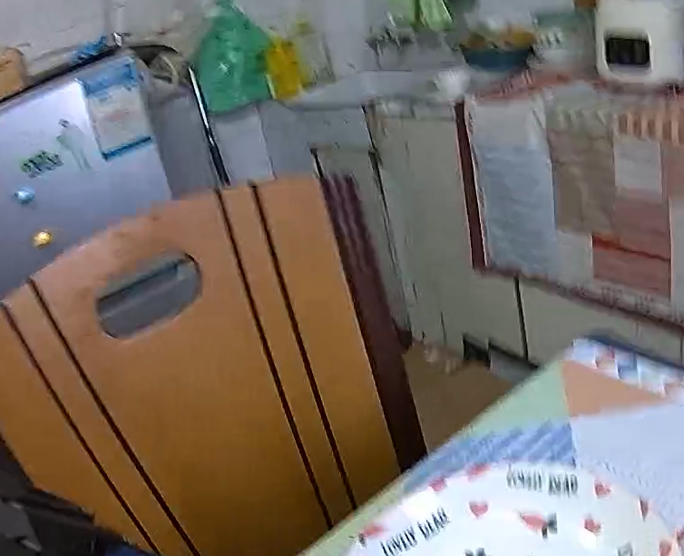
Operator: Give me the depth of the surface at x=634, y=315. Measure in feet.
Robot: approx. 4.4ft
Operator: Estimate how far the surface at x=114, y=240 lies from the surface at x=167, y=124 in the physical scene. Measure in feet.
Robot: approx. 5.9ft
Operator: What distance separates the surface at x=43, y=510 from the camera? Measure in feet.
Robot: approx. 0.8ft
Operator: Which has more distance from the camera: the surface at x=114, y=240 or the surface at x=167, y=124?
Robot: the surface at x=167, y=124
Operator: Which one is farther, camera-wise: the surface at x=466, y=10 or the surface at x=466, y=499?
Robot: the surface at x=466, y=10
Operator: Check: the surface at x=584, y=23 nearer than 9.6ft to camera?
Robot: yes
